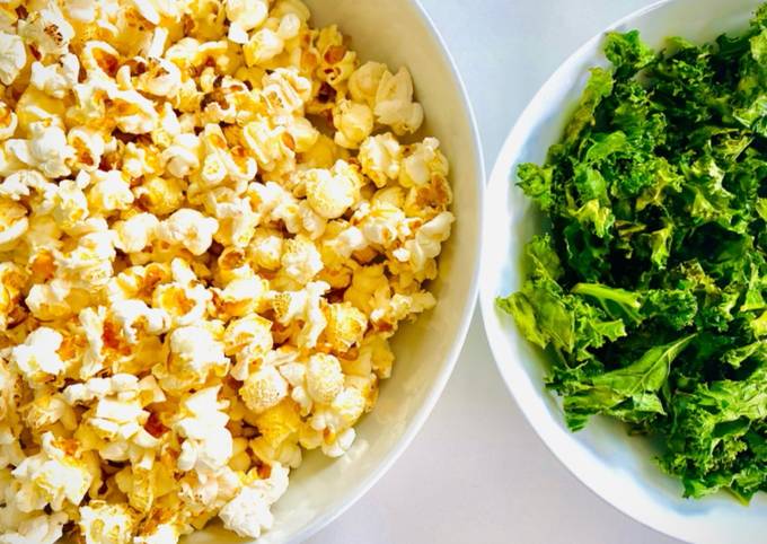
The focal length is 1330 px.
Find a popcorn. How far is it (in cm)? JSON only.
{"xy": [204, 432], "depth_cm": 50.5}
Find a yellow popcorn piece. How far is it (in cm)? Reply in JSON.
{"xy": [51, 476], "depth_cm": 50.1}
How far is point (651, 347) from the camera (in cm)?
54.0
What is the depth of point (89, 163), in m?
0.51
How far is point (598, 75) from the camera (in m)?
0.54
